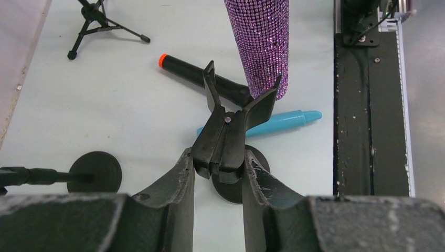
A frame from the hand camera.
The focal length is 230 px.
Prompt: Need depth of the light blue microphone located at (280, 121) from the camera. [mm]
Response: Approximately 419 mm

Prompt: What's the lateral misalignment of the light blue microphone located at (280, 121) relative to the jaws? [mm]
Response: Right by 106 mm

